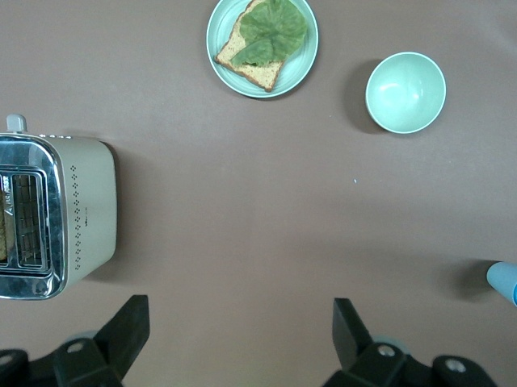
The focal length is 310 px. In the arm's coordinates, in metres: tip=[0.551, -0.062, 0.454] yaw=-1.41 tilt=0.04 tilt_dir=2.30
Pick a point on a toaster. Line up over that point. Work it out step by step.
Toaster: pixel (58, 187)
Spot straight below the gripper: (263, 203)
Offset right in the image ≈ -0.288 m
Offset up in the image ≈ 0.052 m
Image right, in the arm's axes = (cos(yaw), sin(yaw)) = (cos(-1.41), sin(-1.41)) = (0.160, -0.987)
Image up, in the arm's axes = (-sin(yaw), cos(yaw)) = (0.987, 0.160)
Move = offset right · image right + offset up · image up = -0.288 · (0.160, -0.987) + 0.052 · (0.987, 0.160) = (0.005, 0.293) m
New position = tip + move = (0.551, -0.062) + (0.005, 0.293) = (0.556, 0.231) m
Distance to move = √(0.005² + 0.293²) = 0.293 m
Lined up before moving (within 0.02 m)? 0.293 ≥ 0.02, so no
